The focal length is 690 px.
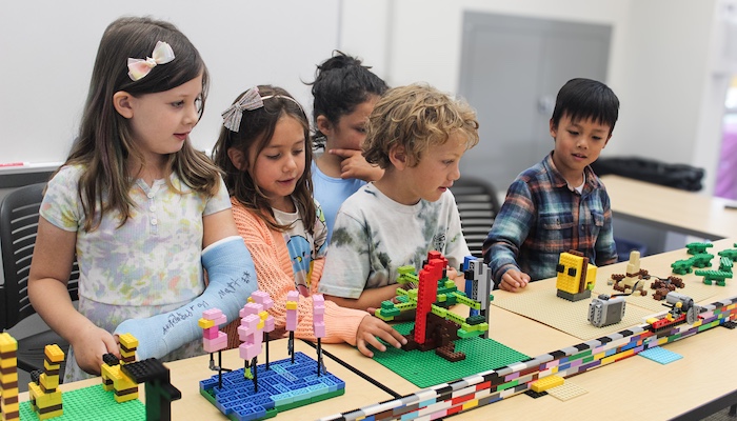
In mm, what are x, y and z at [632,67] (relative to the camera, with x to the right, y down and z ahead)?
(1917, -1037, 4992)

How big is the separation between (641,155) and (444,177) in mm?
3869

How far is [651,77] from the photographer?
490 cm

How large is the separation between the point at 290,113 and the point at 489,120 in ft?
8.87

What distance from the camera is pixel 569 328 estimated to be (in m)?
1.57

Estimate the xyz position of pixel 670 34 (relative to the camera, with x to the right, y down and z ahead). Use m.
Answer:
(2.09, -1.22, 4.77)

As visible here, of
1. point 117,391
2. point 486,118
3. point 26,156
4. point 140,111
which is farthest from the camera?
point 486,118

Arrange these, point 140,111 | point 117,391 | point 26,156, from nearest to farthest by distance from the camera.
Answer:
point 117,391 < point 140,111 < point 26,156

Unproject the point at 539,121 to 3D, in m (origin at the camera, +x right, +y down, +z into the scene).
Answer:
(1.12, -0.58, 4.49)

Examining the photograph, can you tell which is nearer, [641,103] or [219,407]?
[219,407]

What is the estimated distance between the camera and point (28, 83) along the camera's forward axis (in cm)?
242

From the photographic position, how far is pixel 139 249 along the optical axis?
150 cm

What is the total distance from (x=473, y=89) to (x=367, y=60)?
0.86 metres

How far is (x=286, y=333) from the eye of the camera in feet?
5.06

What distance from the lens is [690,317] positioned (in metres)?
1.62

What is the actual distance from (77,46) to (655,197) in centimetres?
280

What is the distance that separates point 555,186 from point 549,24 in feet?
8.52

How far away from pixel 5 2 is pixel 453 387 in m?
2.03

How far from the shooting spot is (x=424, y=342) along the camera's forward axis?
142 centimetres

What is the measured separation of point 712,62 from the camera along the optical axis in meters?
4.62

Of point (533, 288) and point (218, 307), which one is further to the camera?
point (533, 288)

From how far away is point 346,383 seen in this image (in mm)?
1268

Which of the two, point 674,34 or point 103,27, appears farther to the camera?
point 674,34
